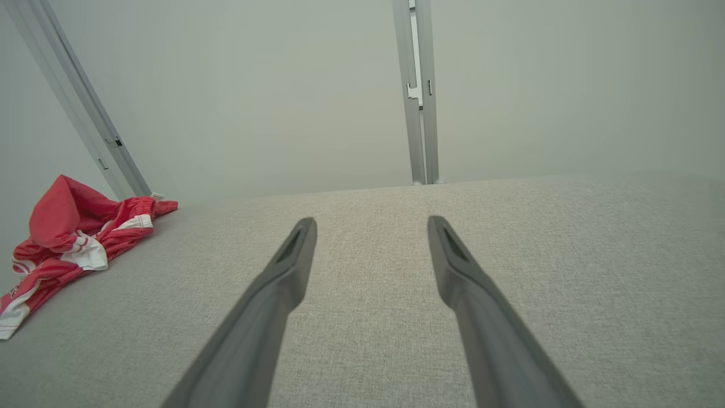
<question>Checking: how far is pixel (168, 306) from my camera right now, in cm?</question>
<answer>The depth is 31.5 cm.</answer>
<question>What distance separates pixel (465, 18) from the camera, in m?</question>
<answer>Pixel (465, 18) sits about 0.589 m away.</answer>
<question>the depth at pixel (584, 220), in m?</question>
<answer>It's about 0.318 m away.</answer>
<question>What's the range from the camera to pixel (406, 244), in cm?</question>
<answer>Roughly 33.0 cm.</answer>
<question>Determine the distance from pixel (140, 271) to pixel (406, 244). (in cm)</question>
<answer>About 38.1 cm apart.</answer>
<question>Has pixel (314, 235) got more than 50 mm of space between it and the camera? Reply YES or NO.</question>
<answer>YES</answer>
